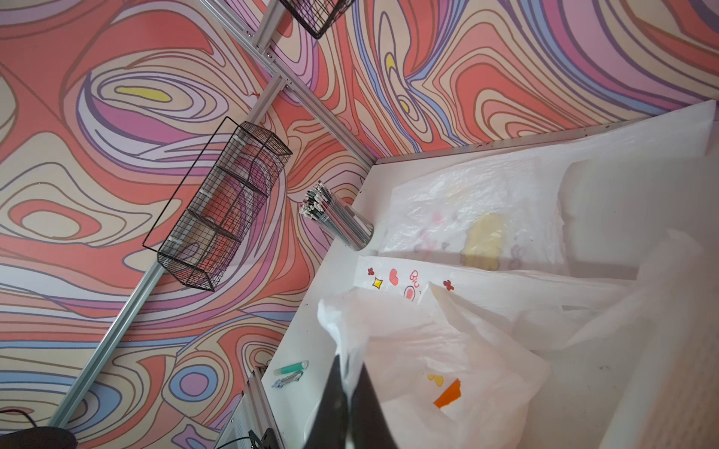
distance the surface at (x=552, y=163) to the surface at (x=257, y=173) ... 652 mm.
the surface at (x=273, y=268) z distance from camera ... 773 mm.
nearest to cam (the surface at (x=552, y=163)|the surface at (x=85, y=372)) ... The surface at (x=552, y=163).
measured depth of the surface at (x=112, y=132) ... 558 mm.
